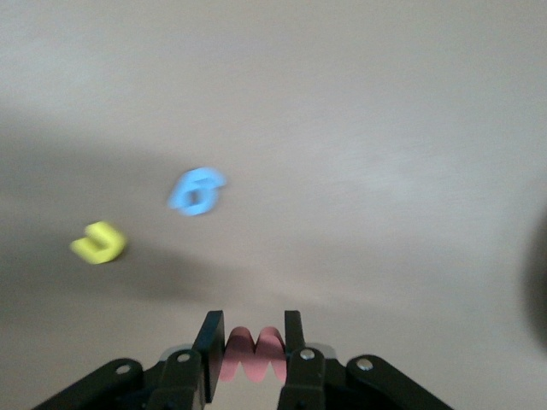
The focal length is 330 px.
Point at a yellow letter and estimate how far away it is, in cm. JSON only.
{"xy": [99, 242], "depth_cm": 22.4}
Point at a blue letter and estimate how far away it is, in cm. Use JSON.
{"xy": [197, 190], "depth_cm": 22.8}
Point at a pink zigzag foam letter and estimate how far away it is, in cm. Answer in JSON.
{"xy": [254, 355], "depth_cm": 14.7}
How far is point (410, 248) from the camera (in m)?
0.260
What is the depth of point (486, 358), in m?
0.282
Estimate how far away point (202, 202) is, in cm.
22.6
